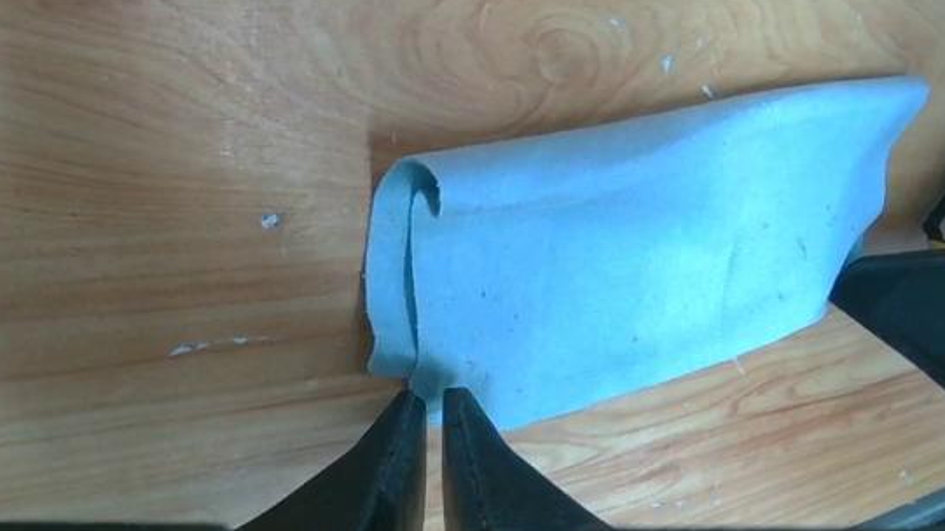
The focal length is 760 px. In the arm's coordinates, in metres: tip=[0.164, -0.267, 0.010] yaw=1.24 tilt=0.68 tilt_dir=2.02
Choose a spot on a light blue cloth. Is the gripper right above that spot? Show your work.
Light blue cloth: at (598, 255)
Spot straight below the gripper: (417, 392)
Gap right in the image: about 0.039 m
Gap up in the image: about 0.024 m
Image right, in the arm's axes = (cos(yaw), sin(yaw)) = (cos(1.24), sin(1.24)) = (0.325, 0.946)
Image up, in the arm's axes = (-sin(yaw), cos(yaw)) = (-0.946, 0.325)
Move = gap right * image right + gap up * image up = 0.039 * (0.325, 0.946) + 0.024 * (-0.946, 0.325) = (-0.010, 0.045) m
Target = tip + move = (0.164, -0.267) + (-0.010, 0.045) = (0.154, -0.222) m
Distance to move = sqrt((-0.010)^2 + 0.045^2) = 0.046 m
Lined up (within 0.02 m)? 0.046 >= 0.02, so no
